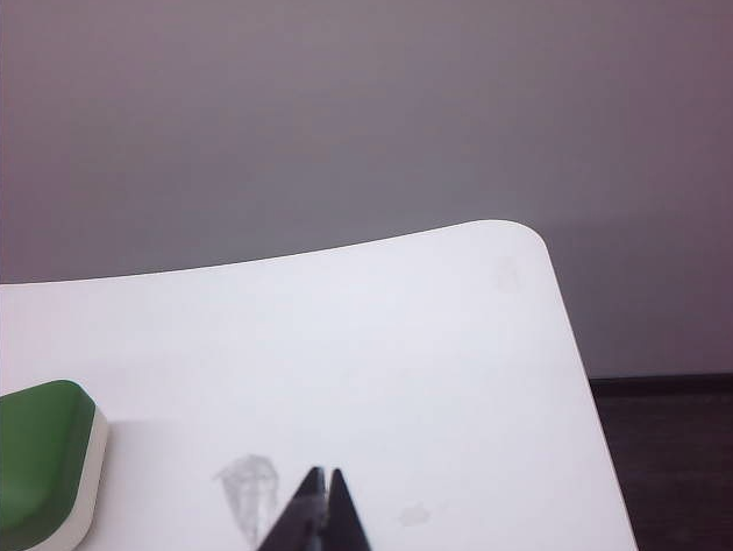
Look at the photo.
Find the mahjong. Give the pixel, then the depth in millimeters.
<44, 463>, 289 mm
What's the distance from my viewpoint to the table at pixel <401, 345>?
384 mm, roughly.
